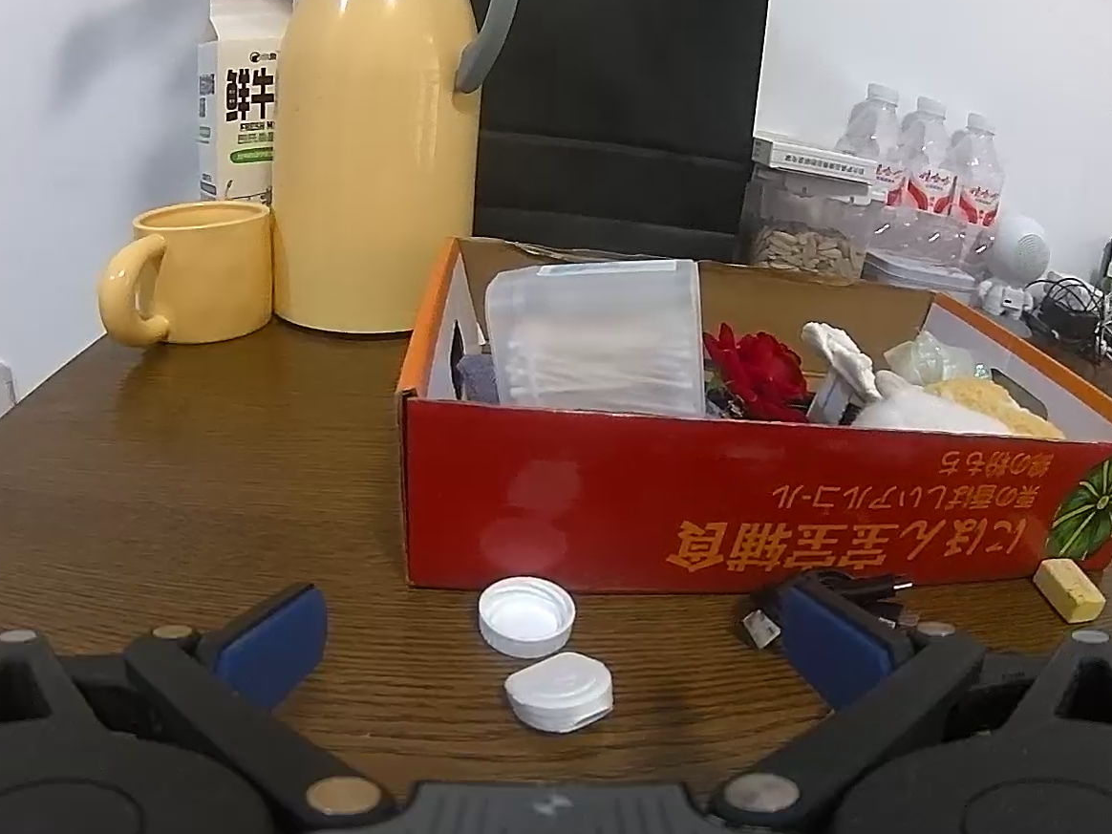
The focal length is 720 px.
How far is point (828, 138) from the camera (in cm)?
66.0
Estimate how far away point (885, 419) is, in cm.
26.6
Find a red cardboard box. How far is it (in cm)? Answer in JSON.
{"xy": [751, 510], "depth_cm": 22.6}
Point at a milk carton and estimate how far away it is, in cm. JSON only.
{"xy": [240, 99], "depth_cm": 45.2}
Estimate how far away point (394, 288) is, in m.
0.439
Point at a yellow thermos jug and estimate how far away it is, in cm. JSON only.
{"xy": [378, 138], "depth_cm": 40.0}
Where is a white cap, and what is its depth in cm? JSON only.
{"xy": [526, 615], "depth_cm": 21.6}
